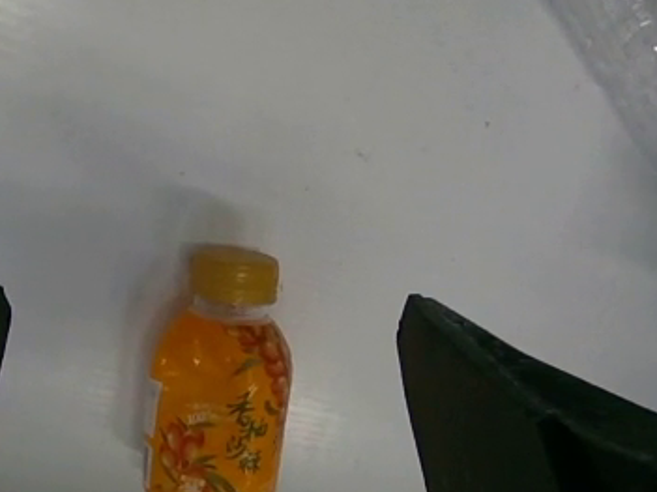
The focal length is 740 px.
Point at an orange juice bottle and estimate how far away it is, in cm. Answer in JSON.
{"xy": [219, 382], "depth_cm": 31.3}
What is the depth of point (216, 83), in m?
0.331
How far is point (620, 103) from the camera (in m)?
0.421
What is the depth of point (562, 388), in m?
0.094
